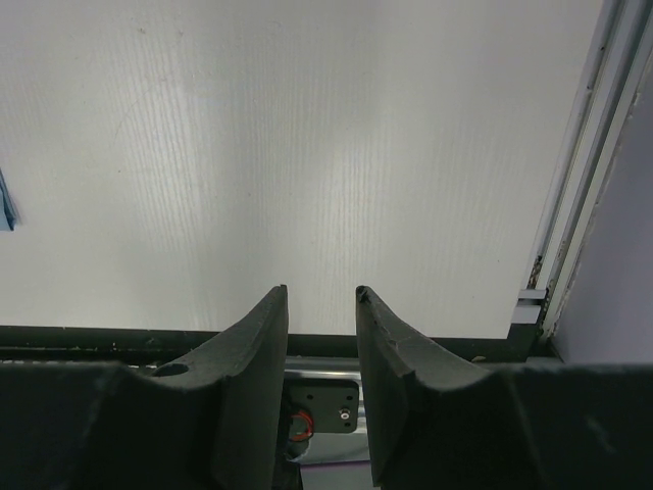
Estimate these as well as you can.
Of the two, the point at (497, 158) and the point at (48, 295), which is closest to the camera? The point at (497, 158).
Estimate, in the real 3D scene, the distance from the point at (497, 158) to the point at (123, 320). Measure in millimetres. 355 millimetres.
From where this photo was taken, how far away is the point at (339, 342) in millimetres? 394 millimetres.
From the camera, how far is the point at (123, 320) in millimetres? 373 millimetres.
